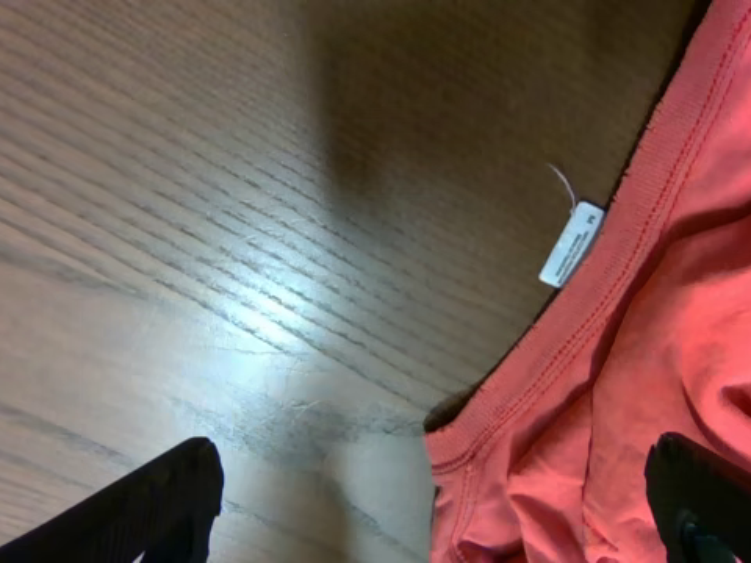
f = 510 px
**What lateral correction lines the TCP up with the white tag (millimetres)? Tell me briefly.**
Around 51 mm to the right.

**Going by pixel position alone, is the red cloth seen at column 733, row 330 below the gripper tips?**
No.

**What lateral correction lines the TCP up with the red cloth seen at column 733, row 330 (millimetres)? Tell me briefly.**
Around 102 mm to the right.

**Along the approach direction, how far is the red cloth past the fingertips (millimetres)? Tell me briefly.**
Approximately 77 mm.

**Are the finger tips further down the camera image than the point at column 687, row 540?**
No.

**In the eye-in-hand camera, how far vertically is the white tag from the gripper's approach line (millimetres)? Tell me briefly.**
Estimate: 6 mm up.

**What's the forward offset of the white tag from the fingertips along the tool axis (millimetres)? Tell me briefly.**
I'd say 100 mm.

